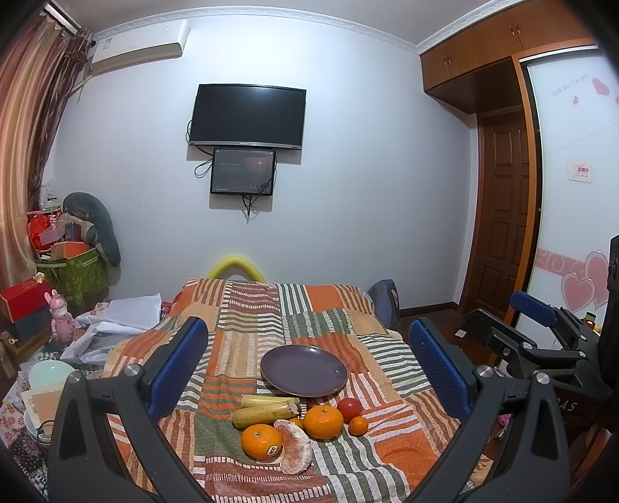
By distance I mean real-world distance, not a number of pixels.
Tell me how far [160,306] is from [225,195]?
84.7cm

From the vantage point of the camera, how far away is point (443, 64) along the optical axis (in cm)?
128.7

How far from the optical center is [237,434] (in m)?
0.307

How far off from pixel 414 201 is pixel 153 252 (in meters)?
2.009

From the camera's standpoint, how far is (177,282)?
1499mm

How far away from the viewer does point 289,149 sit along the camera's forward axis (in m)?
1.499

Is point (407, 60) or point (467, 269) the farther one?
point (467, 269)

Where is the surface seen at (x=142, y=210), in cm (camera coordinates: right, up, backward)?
(-113.1, 27.6, -133.2)

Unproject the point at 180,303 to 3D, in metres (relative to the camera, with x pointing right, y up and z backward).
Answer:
(-0.459, -0.186, -0.758)

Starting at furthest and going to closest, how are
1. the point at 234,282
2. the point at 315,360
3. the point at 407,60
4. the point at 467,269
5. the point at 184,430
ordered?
the point at 467,269
the point at 407,60
the point at 234,282
the point at 315,360
the point at 184,430

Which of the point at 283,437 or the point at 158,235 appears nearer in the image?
the point at 283,437

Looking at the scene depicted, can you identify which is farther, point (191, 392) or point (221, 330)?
point (221, 330)

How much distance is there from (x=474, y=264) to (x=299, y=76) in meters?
2.208

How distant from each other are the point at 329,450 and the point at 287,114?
1.628 m

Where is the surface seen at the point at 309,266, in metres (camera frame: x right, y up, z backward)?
(0.003, -0.104, -1.707)

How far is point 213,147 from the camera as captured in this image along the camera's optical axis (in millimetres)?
1366

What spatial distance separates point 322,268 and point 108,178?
1.722 meters

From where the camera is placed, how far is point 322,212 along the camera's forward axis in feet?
5.392

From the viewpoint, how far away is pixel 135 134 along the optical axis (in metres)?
1.201

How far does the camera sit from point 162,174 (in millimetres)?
1326

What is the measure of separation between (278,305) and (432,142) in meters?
1.866

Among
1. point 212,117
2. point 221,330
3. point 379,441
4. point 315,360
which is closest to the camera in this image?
point 379,441

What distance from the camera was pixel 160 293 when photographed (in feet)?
4.854
